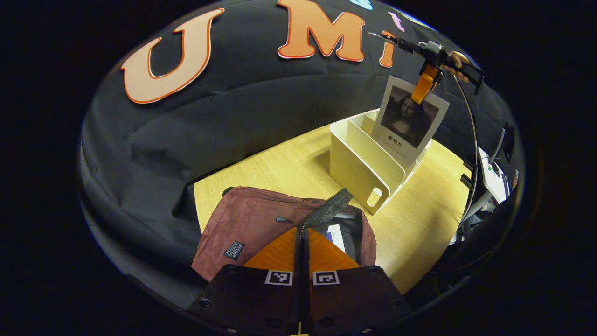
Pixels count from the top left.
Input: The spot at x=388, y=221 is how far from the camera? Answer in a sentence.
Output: From the viewpoint of this photo, the spot at x=388, y=221 is 34.4 centimetres away.
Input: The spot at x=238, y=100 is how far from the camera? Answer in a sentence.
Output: From the viewpoint of this photo, the spot at x=238, y=100 is 34.8 centimetres away.
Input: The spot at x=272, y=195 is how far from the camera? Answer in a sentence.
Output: From the viewpoint of this photo, the spot at x=272, y=195 is 33.3 centimetres away.
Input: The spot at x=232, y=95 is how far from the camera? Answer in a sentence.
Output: From the viewpoint of this photo, the spot at x=232, y=95 is 32.6 centimetres away.
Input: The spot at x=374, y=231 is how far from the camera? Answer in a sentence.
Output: From the viewpoint of this photo, the spot at x=374, y=231 is 33.1 centimetres away.
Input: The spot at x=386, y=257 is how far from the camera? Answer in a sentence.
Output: From the viewpoint of this photo, the spot at x=386, y=257 is 27.3 centimetres away.
